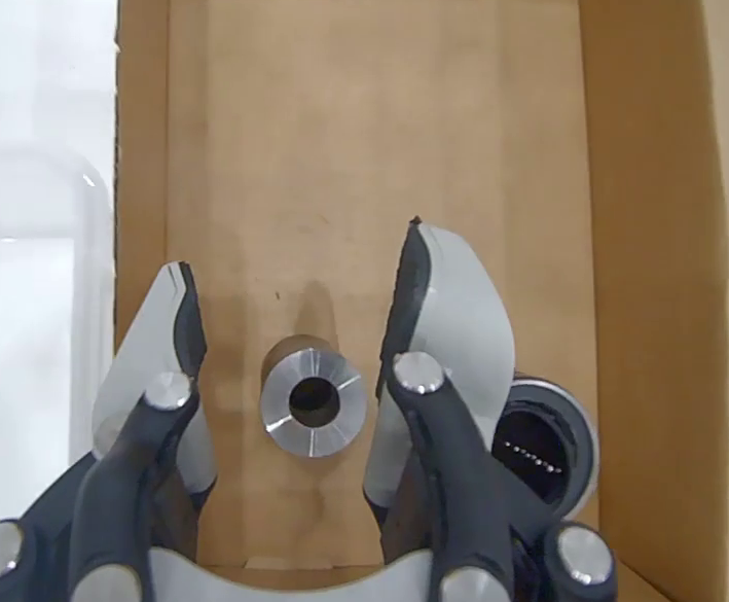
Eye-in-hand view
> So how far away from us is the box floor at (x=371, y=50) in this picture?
22.4 cm
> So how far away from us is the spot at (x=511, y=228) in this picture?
23.8 cm
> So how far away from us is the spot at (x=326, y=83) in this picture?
22.1 cm
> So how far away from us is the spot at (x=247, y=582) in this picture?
21.3 cm
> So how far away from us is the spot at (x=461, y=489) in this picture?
7.4 cm
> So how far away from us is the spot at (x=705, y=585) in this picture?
19.4 cm
